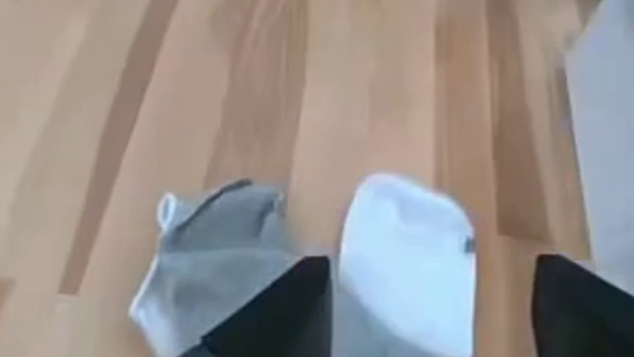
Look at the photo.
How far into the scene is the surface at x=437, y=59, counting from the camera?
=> 47.9 cm.
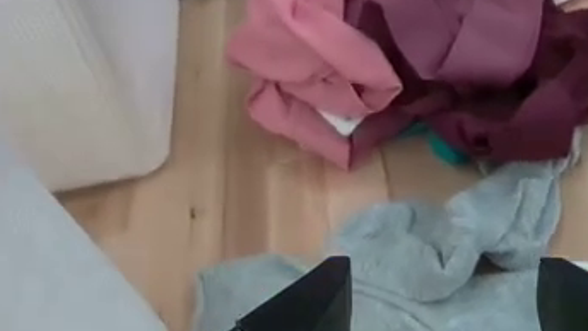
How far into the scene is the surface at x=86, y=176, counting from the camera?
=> 45.6 cm.
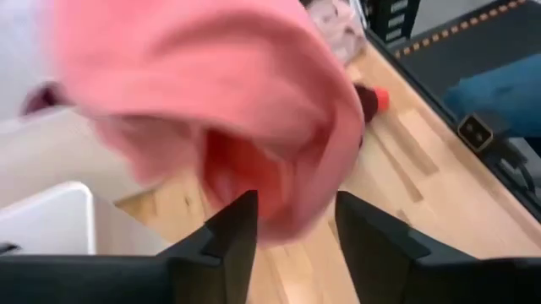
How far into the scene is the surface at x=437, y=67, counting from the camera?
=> 142.6 cm.
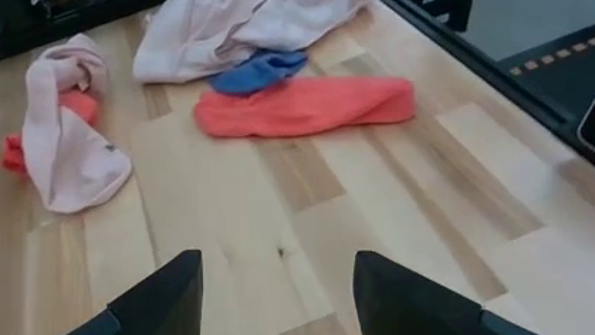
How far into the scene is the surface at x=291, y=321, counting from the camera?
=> 24.9 cm.
